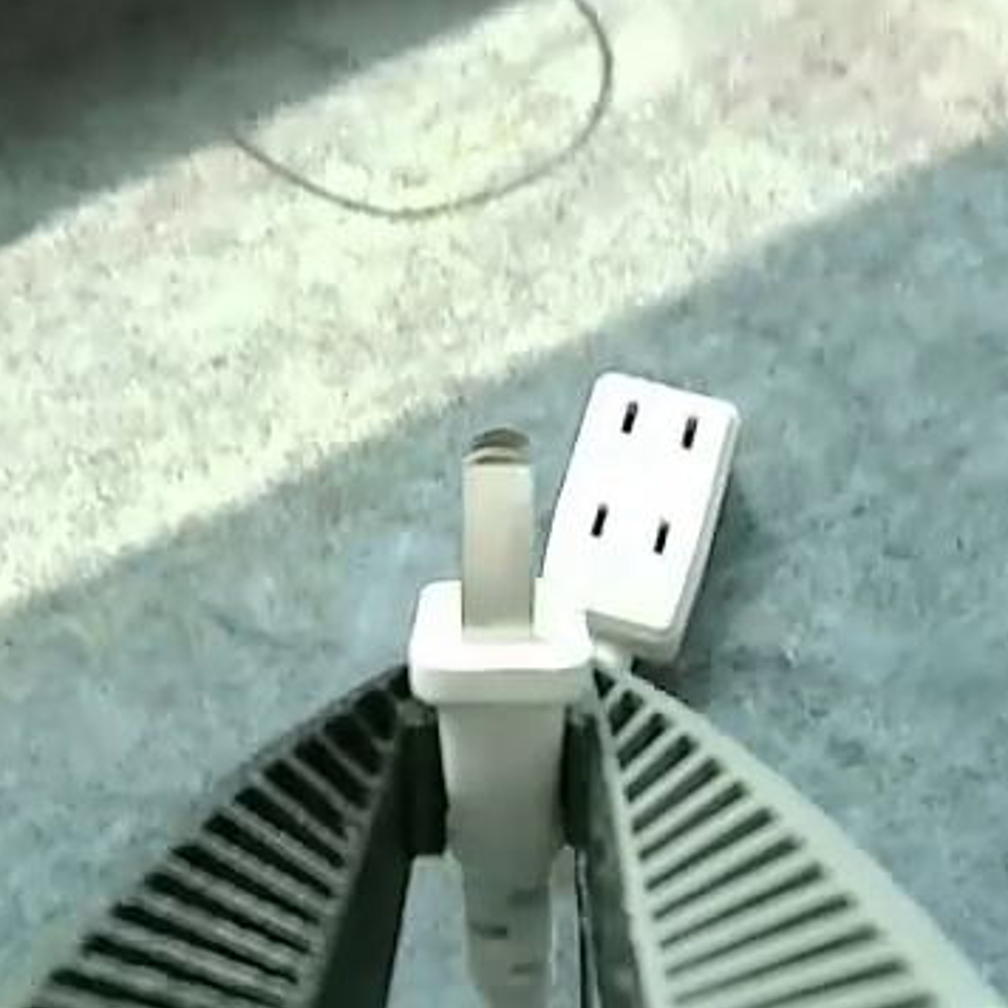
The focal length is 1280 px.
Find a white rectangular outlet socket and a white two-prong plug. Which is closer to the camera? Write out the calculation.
White rectangular outlet socket: at (641, 519), depth ~ 24.0 cm
White two-prong plug: at (508, 695), depth ~ 11.6 cm
Compare the depths: 11.6 < 24.0
Closer to the camera: white two-prong plug
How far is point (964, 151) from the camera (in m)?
0.308
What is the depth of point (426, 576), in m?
0.260
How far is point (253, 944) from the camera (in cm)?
8.8
